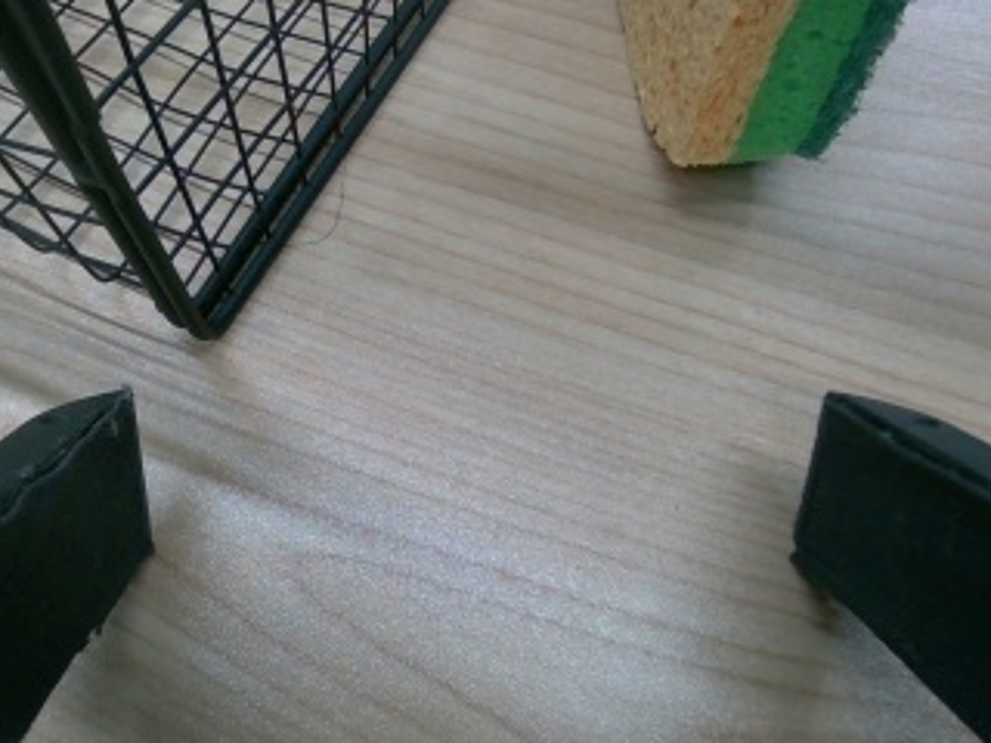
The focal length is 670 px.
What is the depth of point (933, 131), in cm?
13.0
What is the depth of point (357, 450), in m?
0.10
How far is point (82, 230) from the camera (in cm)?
11.9
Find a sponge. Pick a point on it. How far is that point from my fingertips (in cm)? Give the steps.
Where the fingertips would meet: pixel (463, 422), depth: about 11.2 cm
Sponge: pixel (750, 69), depth: about 10.2 cm
Forward = object depth - fingertip depth = 10.2 - 11.2 = -1.0 cm
Right of the fingertips: about 4.3 cm
Down from the fingertips: about -5.4 cm
Distance = sqrt(forward^2 + right^2 + down^2) = sqrt((-1.0)^2 + 4.3^2 + (-5.4)^2) = 7.0 cm
